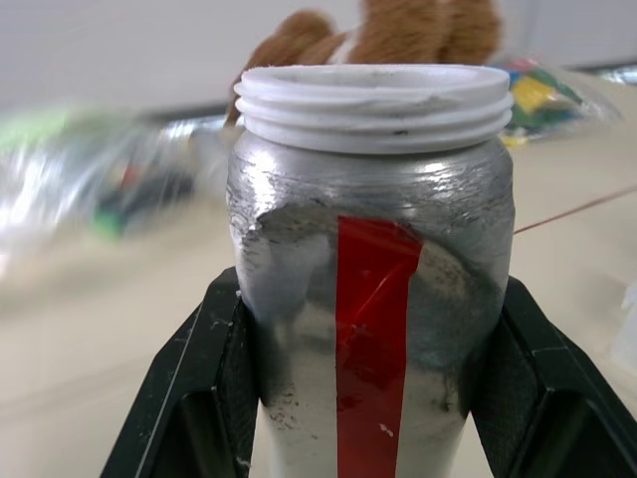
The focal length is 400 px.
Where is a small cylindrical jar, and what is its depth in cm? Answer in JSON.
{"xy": [370, 198], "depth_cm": 5.5}
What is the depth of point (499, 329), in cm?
6.9
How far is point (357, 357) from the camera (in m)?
0.063
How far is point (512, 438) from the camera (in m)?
0.065
